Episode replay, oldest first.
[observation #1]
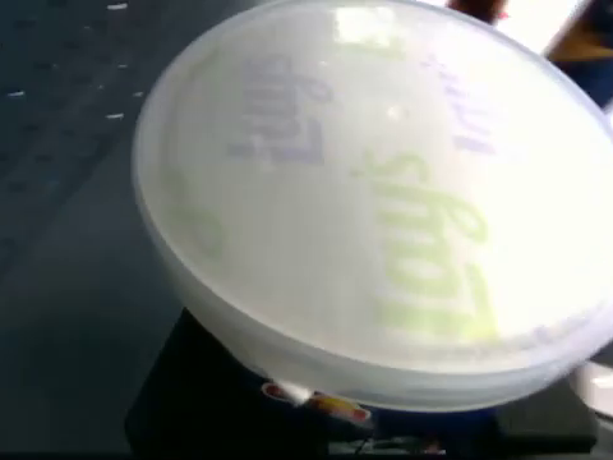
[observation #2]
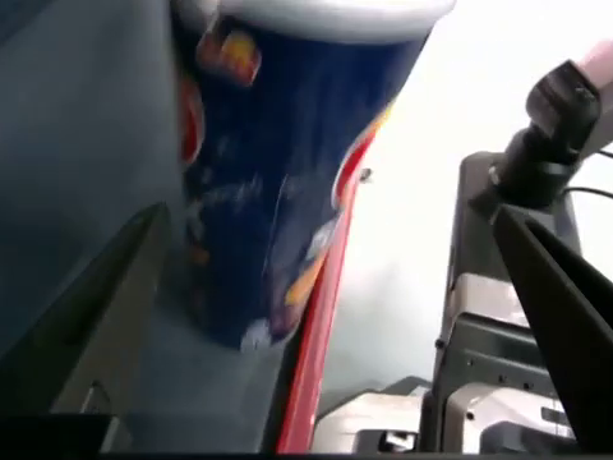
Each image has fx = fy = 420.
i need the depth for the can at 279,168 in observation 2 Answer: Roughly 0.137m.
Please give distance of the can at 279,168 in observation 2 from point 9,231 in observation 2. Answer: Roughly 0.211m in a straight line.
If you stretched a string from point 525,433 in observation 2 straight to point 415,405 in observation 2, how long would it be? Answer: It comes to 0.605m.
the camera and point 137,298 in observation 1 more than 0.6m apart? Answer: No
